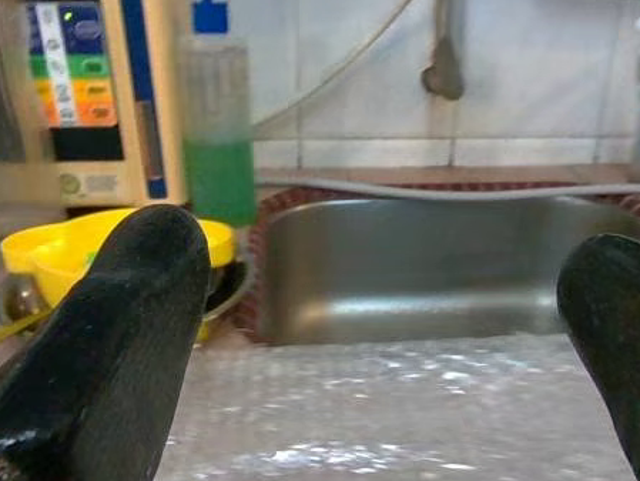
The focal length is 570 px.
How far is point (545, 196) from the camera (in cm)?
64.9
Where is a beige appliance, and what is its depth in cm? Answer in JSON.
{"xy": [73, 43], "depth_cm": 46.8}
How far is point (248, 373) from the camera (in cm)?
31.1
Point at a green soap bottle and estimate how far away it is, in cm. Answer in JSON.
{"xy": [220, 116], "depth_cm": 49.6}
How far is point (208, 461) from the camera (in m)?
0.255
